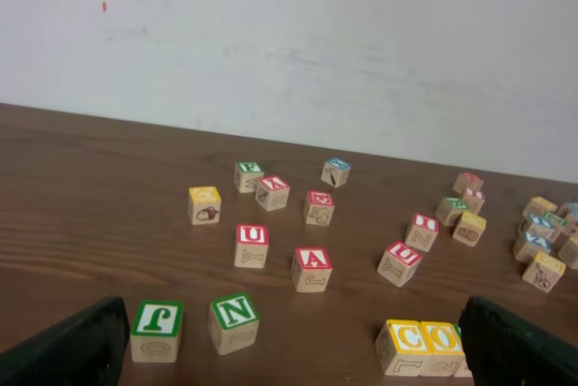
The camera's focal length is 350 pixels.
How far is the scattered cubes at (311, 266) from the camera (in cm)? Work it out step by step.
Real size: about 4.2 cm
Edges: (311, 247), (311, 292)
Size in pixels = 292 - 247 = 45 px
Depth = focal length * real size / size in pixels = 350 * 4.2 / 45 = 32.7 cm
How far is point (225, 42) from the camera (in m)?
0.535
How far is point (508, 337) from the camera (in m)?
0.074
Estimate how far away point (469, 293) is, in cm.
37.4
